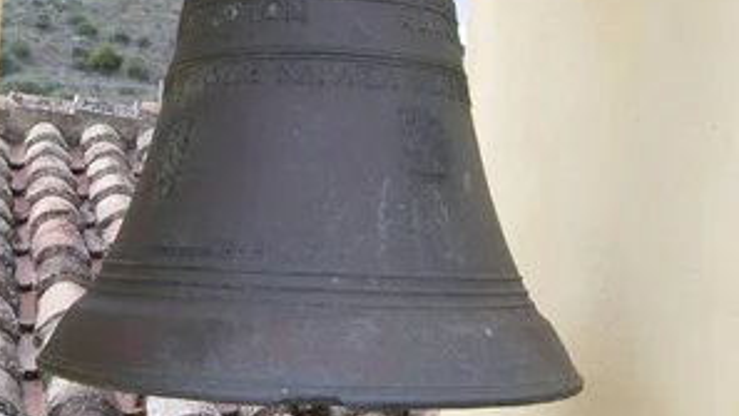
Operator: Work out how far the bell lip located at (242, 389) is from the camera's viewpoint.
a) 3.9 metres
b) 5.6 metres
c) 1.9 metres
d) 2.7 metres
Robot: c
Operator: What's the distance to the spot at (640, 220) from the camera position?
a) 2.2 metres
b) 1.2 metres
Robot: a
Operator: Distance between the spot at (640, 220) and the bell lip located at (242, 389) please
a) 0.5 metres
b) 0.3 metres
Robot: a
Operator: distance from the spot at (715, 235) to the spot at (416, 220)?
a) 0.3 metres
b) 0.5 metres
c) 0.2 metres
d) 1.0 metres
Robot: a
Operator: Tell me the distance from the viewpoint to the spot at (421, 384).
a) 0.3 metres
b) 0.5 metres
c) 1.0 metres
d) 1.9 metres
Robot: d
